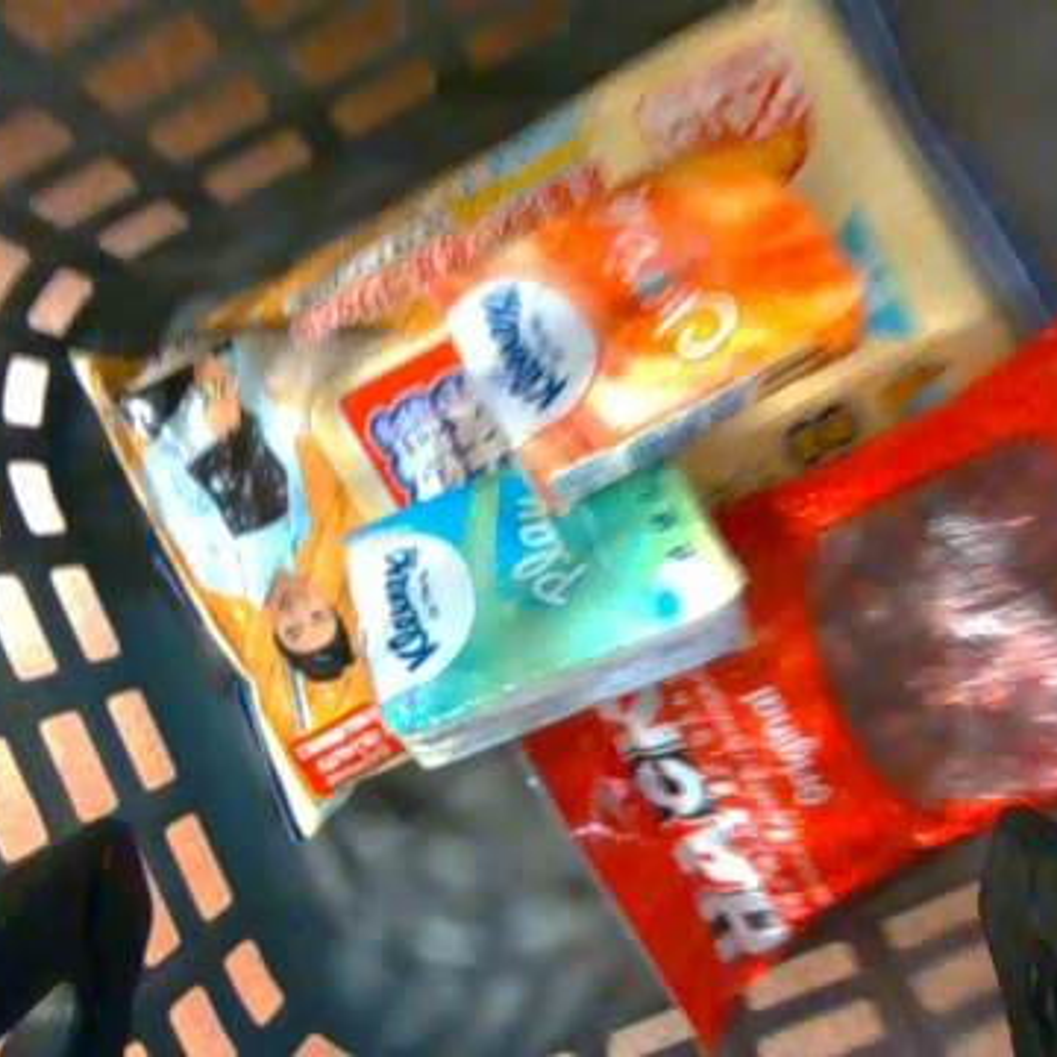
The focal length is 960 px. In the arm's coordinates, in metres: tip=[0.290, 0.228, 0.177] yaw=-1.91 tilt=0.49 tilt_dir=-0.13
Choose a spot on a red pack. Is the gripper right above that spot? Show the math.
Red pack: at (996, 662)
Going straight down, the gripper lands at: (619, 706)
Gap right in the picture: about 0.083 m
Gap up in the picture: about 0.007 m
Picture right, in the arm's axes = (cos(yaw), sin(yaw)) = (cos(-1.91), sin(-1.91)) = (-0.333, -0.943)
Picture up, in the arm's axes = (-sin(yaw), cos(yaw)) = (0.943, -0.333)
Move = gap right * picture right + gap up * picture up = 0.083 * (-0.333, -0.943) + 0.007 * (0.943, -0.333) = (-0.021, -0.081) m
Target = tip + move = (0.290, 0.228) + (-0.021, -0.081) = (0.269, 0.147) m
Distance to move = sqrt((-0.021)^2 + (-0.081)^2) = 0.084 m
Lined up (within 0.02 m)? 0.084 >= 0.02, so no
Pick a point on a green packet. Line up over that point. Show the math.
Green packet: at (532, 612)
Going straight down, the gripper lands at: (619, 706)
Gap right in the picture: about -0.017 m
Gap up in the picture: about 0.019 m
Picture right, in the arm's axes = (cos(yaw), sin(yaw)) = (cos(-1.91), sin(-1.91)) = (-0.333, -0.943)
Picture up, in the arm's axes = (-sin(yaw), cos(yaw)) = (0.943, -0.333)
Move = gap right * picture right + gap up * picture up = -0.017 * (-0.333, -0.943) + 0.019 * (0.943, -0.333) = (0.024, 0.010) m
Target = tip + move = (0.290, 0.228) + (0.024, 0.010) = (0.314, 0.238) m
Distance to move = sqrt(0.024^2 + 0.010^2) = 0.026 m
Lined up to begin with (within 0.02 m)? 0.026 >= 0.02, so no
